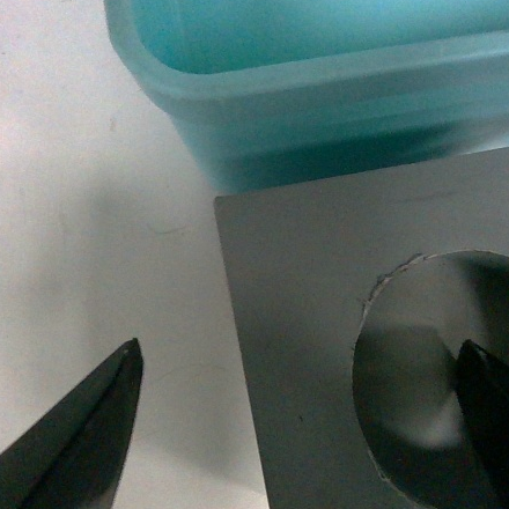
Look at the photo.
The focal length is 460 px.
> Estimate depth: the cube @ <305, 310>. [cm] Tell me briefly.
Roughly 9.0 centimeters.
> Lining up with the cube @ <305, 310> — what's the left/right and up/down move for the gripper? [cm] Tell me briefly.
0.3 centimeters right and 1.4 centimeters up, then it's aligned.
